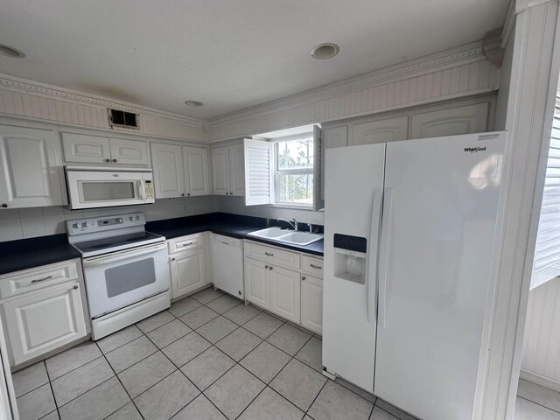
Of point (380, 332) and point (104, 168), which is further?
point (104, 168)

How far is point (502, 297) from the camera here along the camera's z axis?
3.97 feet

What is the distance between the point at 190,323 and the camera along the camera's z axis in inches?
98.2

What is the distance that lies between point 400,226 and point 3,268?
282cm

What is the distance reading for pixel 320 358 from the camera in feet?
6.51

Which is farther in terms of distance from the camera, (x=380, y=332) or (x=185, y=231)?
(x=185, y=231)

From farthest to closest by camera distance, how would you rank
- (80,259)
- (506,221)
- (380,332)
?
(80,259), (380,332), (506,221)

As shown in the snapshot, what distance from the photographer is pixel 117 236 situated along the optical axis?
2.66m

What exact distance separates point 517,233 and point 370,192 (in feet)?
2.36

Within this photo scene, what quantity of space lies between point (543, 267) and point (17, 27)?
3.17m

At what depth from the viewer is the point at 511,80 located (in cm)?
112

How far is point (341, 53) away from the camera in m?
1.60

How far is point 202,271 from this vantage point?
3.09 m

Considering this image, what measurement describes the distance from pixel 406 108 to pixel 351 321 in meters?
1.62

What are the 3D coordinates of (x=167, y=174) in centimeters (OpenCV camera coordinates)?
(-141, -45, 293)

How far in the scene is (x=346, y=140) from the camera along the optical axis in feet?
6.79

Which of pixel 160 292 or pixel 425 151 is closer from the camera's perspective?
pixel 425 151

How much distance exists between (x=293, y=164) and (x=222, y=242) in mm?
1335

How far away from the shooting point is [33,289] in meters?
1.87

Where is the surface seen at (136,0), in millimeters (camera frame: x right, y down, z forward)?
(-681, -998, 1109)

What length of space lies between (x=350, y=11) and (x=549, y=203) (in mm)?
1439

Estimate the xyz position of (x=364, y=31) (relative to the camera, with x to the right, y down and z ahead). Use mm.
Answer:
(497, -1047, 1370)

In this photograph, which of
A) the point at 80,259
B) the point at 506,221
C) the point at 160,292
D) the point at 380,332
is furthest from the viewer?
the point at 160,292
